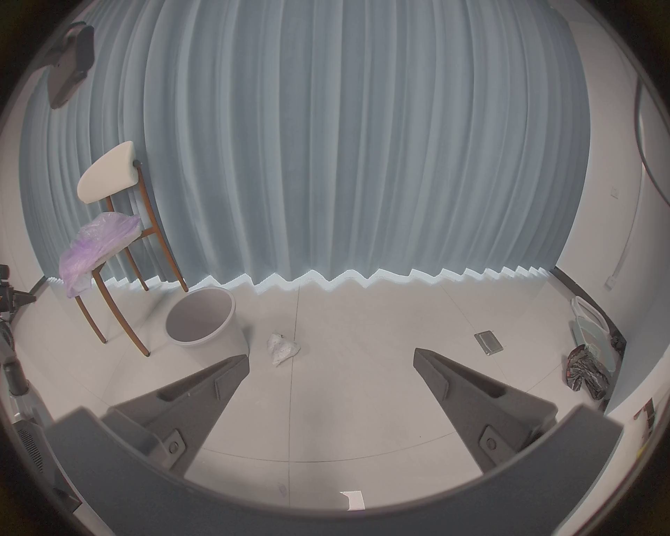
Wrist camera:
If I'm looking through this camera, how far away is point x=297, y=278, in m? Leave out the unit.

0.954

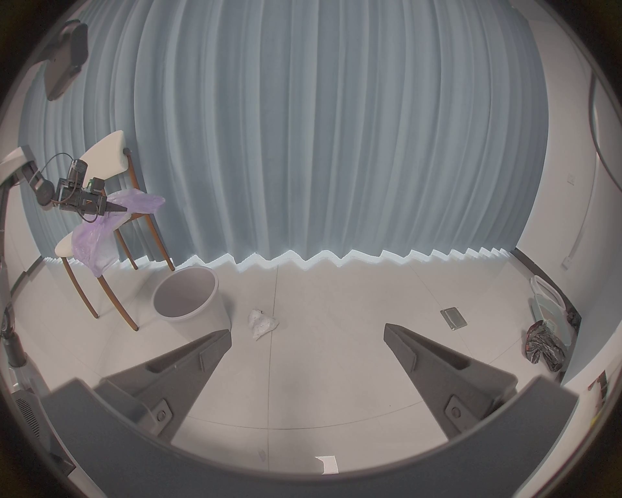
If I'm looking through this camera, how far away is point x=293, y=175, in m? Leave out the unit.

0.698

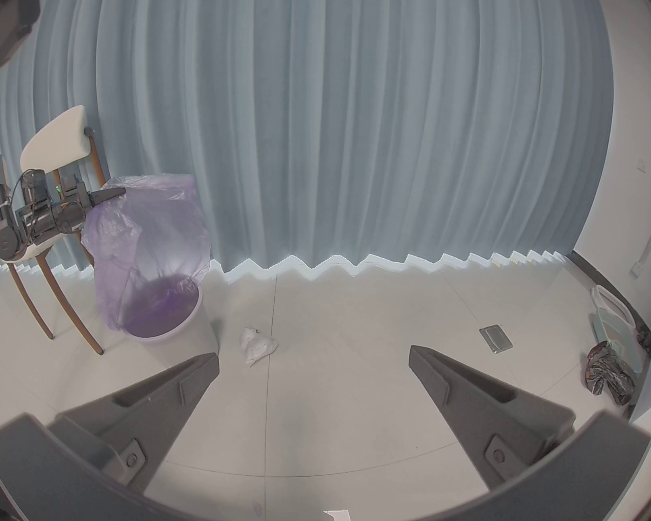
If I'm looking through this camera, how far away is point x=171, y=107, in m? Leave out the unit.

0.507

